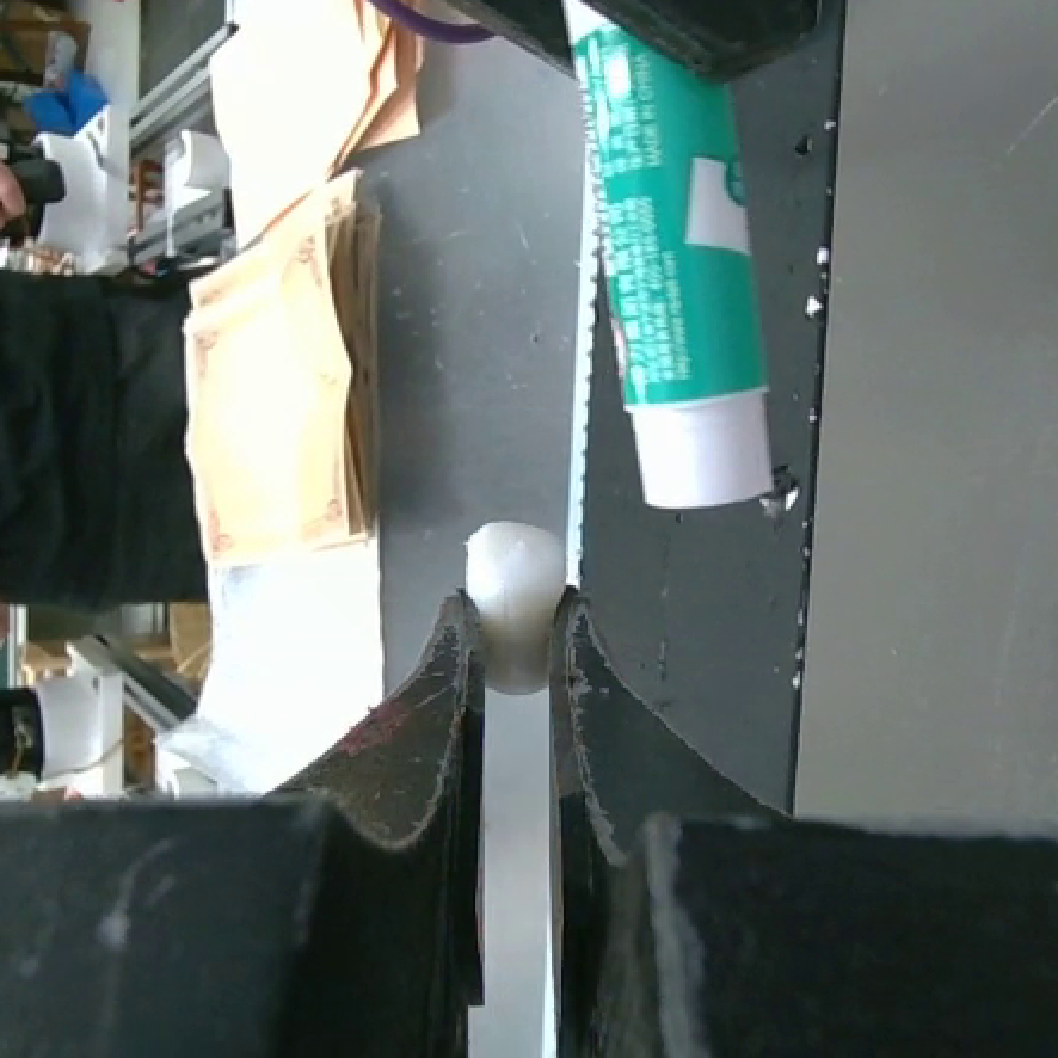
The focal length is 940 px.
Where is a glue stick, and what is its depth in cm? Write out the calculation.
Location: (660, 125)
Opposite edges: (646, 46), (715, 505)
Size in the image = sqrt((715 - 646)**2 + (505 - 46)**2) = 464 px
Real size ~ 5.7 cm
Depth = focal length * real size / size in the image = 940 * 5.7 / 464 = 11.5 cm
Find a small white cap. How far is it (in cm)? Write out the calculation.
Location: (703, 454)
Opposite edges: (637, 461), (767, 444)
Size in the image = sqrt((767 - 637)**2 + (461 - 444)**2) = 131 px
Real size ~ 1.7 cm
Depth = focal length * real size / size in the image = 940 * 1.7 / 131 = 12.2 cm
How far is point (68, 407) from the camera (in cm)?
84.5
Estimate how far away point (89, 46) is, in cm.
436.4
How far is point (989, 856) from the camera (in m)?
0.033
